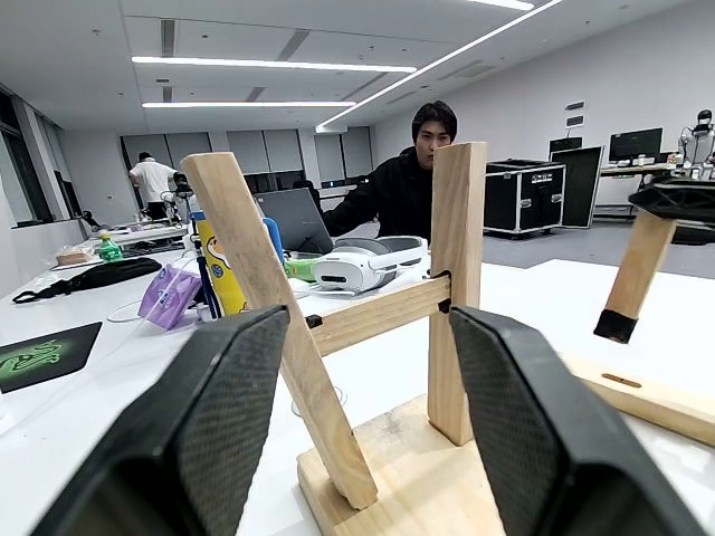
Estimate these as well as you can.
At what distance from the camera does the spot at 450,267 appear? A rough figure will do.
24 cm.

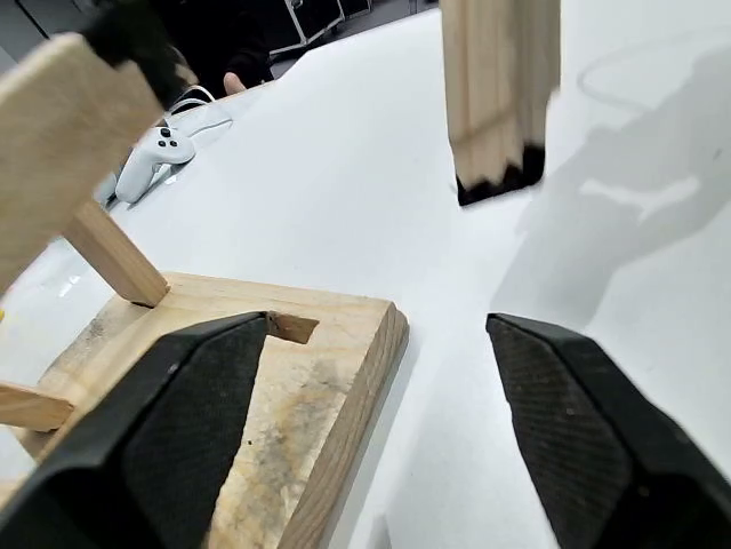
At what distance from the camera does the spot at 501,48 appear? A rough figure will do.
11 cm.

